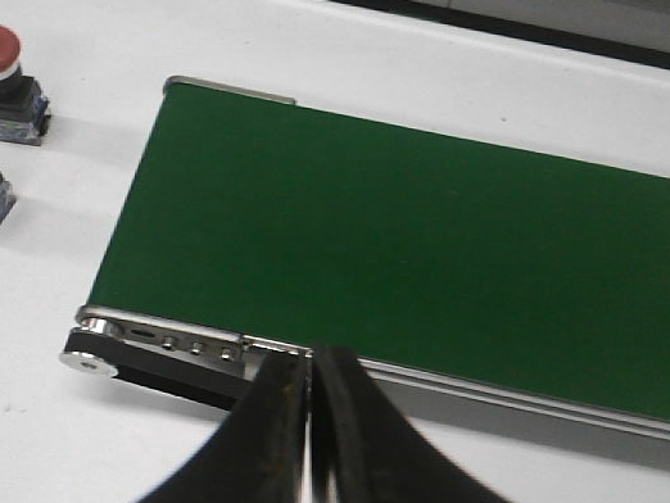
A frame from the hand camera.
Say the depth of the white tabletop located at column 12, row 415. 334mm
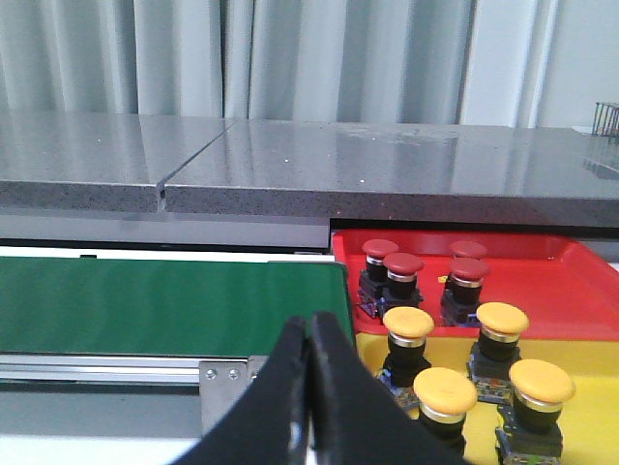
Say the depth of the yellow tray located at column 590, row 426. 365mm
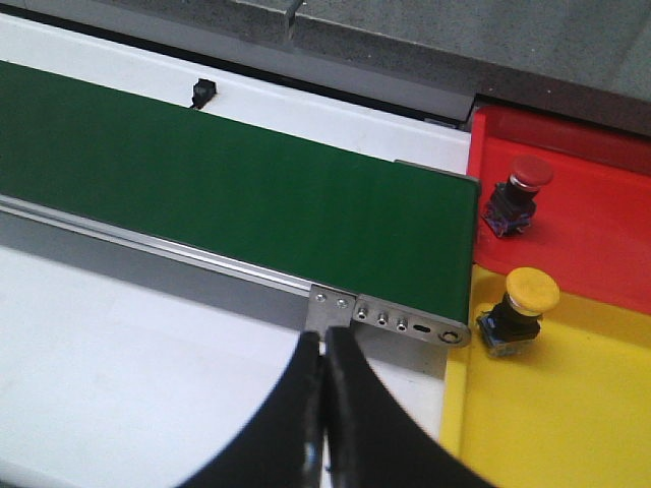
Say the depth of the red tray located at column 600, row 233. 505mm
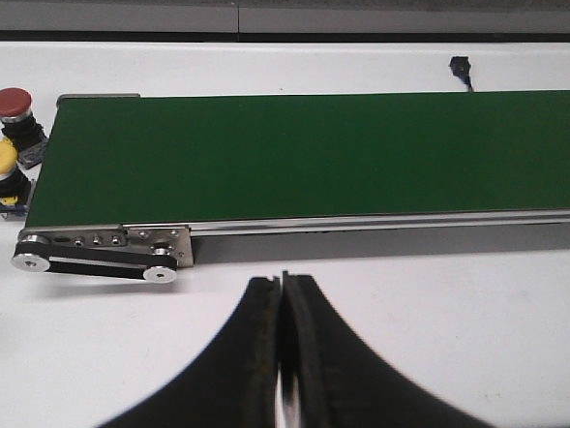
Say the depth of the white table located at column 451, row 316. 429mm
